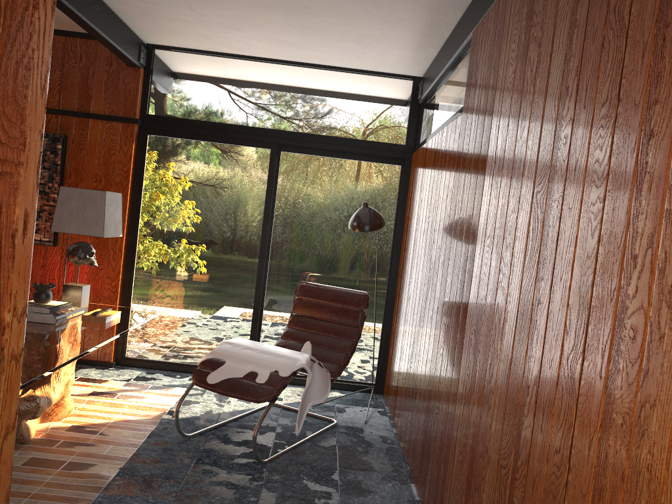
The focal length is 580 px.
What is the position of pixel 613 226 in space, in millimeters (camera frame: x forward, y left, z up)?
(1272, -608, 55)

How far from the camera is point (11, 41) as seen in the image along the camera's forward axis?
0.86 metres

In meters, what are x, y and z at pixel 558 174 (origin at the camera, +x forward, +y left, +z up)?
(1.62, -0.62, 0.22)

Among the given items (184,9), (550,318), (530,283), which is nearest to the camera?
(550,318)

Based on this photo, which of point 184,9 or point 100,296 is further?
point 100,296

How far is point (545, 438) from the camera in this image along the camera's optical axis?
1505 mm

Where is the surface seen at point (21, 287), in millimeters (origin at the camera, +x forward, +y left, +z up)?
(967, 523, -59)

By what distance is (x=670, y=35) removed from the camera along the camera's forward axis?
3.73ft

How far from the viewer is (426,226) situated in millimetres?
3623

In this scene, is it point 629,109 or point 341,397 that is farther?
point 341,397

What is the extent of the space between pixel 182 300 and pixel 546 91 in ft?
11.7

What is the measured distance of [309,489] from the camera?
114 inches

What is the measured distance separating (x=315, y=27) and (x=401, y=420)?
8.51 ft

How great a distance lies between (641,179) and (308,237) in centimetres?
365

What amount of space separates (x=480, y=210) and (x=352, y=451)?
1.79m

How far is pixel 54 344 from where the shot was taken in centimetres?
264

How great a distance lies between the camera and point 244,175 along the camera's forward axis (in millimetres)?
4661

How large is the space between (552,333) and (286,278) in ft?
11.0

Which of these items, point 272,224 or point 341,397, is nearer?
point 341,397

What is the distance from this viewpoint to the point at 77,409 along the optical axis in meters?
3.62

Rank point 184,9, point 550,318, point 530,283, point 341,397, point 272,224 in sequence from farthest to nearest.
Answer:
point 272,224 → point 341,397 → point 184,9 → point 530,283 → point 550,318

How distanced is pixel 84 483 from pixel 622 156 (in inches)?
103

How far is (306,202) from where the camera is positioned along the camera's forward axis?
4723 mm
